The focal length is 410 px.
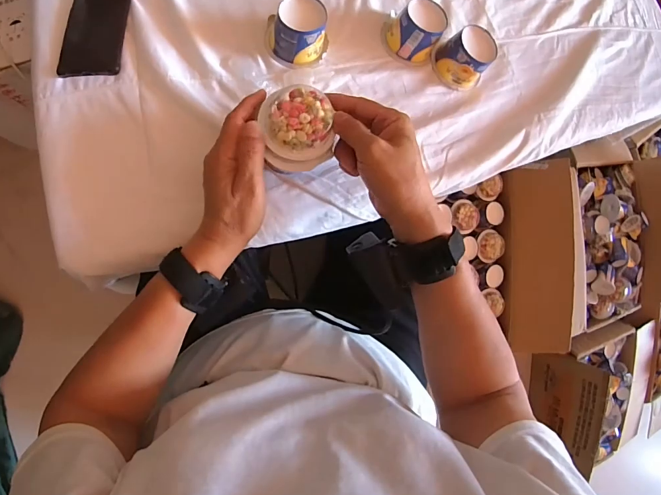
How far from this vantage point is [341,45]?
0.41 metres

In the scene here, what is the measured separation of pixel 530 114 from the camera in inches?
18.26

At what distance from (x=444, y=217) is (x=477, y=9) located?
33.7cm

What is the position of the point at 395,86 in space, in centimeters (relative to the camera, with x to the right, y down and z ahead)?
(7.7, -17.6, 42.5)

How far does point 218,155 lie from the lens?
12.36 inches

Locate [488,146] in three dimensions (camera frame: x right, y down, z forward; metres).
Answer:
(0.188, -0.111, 0.442)

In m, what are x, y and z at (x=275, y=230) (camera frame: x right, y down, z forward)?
(-0.055, -0.017, 0.399)

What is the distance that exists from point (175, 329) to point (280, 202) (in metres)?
0.16

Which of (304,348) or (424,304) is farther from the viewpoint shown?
(304,348)

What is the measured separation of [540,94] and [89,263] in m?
0.58

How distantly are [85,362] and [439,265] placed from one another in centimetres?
30.3

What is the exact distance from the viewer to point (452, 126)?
43.3 centimetres

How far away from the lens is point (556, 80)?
18.95 inches

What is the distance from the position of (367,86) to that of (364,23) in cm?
8.2

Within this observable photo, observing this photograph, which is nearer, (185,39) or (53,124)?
(53,124)

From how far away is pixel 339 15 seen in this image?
0.42 metres

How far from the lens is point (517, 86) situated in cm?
46.3

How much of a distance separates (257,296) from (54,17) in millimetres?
426

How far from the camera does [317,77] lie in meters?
0.40

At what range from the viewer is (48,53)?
1.101 ft
